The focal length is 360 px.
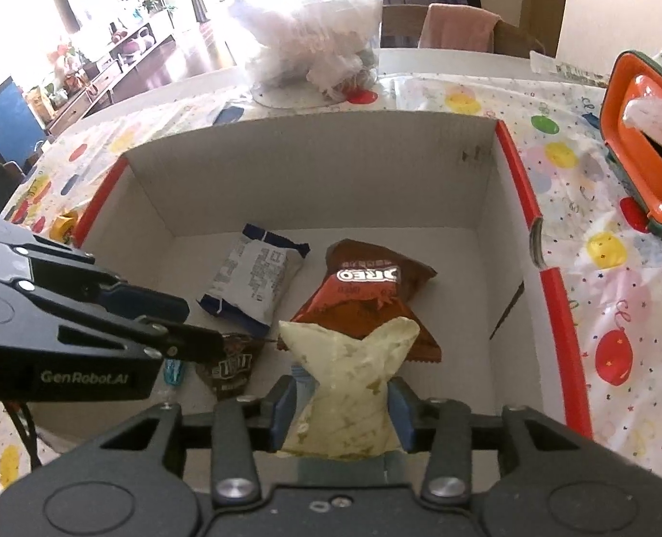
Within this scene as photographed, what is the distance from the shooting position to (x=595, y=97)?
0.386 m

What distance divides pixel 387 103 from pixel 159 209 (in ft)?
0.971

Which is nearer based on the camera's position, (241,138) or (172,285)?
(241,138)

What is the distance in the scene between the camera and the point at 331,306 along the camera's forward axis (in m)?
0.195

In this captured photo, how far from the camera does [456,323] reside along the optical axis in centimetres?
23.9

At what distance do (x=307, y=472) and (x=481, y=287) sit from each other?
176mm

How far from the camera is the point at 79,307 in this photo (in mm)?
110

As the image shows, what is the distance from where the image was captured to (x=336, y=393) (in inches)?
5.05

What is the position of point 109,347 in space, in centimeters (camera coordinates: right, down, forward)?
(-7.5, 2.5, 10.3)

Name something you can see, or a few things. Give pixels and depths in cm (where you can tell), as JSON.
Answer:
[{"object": "brown packet", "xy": [230, 368]}, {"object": "counter", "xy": [640, 311], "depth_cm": 20.5}, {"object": "box", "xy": [312, 166], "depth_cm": 25.4}, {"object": "yellow packet", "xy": [346, 383], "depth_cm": 12.9}, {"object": "Oreo bag", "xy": [365, 291], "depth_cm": 19.6}]

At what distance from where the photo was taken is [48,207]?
43.2 centimetres

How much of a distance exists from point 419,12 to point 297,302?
728 millimetres

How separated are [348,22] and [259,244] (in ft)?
0.966

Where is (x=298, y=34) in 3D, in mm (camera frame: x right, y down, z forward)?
(-39, -271, 349)

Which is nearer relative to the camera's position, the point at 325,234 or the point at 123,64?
the point at 325,234

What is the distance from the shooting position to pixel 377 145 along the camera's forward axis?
0.234 meters

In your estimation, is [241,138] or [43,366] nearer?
[43,366]

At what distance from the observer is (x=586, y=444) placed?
58mm
